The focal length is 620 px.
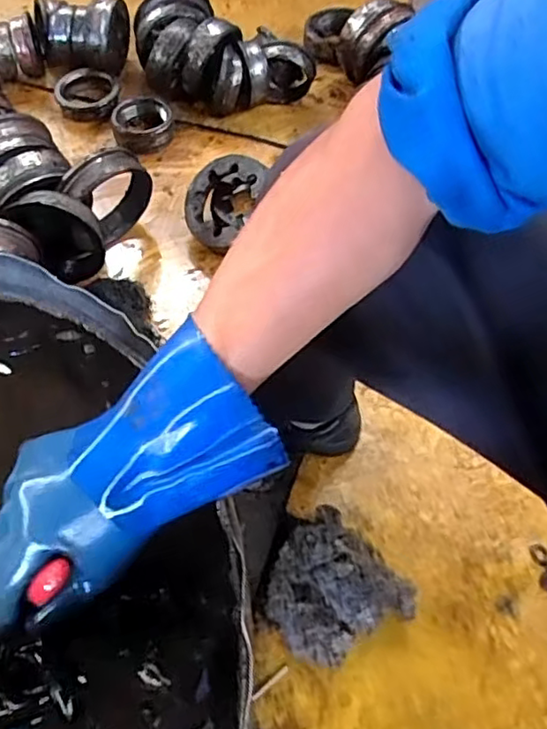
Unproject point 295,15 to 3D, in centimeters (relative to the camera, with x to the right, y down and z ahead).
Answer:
(6.3, -92.7, 154.0)

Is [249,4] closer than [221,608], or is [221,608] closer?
[221,608]

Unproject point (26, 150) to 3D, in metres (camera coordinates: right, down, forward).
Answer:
(-0.424, -0.368, 0.971)

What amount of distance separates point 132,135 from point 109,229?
26.2 centimetres

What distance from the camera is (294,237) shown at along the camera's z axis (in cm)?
36.6

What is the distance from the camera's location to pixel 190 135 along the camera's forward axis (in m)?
1.27

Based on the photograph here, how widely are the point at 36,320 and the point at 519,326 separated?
1.317ft

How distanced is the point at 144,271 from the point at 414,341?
0.68 m

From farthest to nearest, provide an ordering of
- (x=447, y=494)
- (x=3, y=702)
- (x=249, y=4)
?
(x=249, y=4), (x=447, y=494), (x=3, y=702)

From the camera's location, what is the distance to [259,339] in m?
0.38

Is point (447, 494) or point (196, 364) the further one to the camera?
point (447, 494)

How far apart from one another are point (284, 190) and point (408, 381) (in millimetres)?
218

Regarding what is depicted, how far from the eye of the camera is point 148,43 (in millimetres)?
1284

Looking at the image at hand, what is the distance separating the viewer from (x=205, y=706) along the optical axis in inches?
17.29

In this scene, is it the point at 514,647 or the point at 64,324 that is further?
the point at 514,647

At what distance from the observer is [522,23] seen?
0.959ft

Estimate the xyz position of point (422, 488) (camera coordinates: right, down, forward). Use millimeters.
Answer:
(185, 151, 899)

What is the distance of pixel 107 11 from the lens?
129.1cm

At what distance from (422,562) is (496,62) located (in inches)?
26.31

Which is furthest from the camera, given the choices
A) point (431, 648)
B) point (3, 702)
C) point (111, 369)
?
point (431, 648)

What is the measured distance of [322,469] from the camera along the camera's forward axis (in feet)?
2.96

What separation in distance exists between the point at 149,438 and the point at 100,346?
0.635 ft

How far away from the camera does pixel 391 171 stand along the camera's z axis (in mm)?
357
